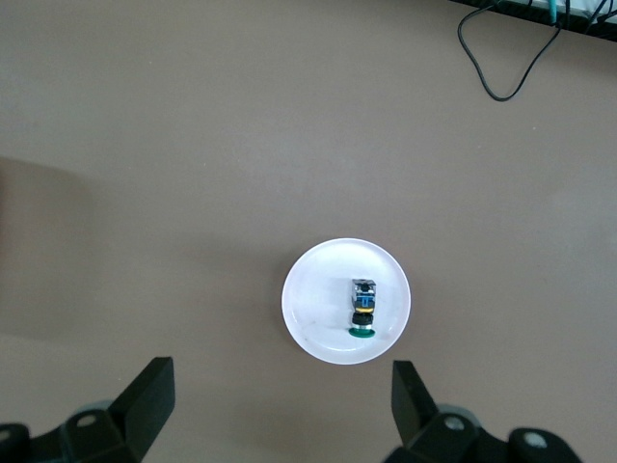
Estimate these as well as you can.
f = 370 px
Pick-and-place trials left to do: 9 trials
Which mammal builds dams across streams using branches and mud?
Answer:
The beaver builds dams from branches and mud.
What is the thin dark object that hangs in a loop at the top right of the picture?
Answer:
It is a black cable.
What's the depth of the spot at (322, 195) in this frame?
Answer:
The camera is 545mm from the spot at (322, 195).
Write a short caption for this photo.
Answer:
Small object on a white plate between gripper fingers
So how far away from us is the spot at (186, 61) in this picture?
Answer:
Estimated at 529mm.
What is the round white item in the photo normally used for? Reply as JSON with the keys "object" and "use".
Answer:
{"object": "plate", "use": "serving or holding food"}
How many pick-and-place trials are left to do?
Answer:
There are 9 trials left to do.
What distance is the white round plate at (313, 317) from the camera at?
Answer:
553mm, roughly.
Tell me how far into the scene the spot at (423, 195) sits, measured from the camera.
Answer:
The camera is 545mm from the spot at (423, 195).
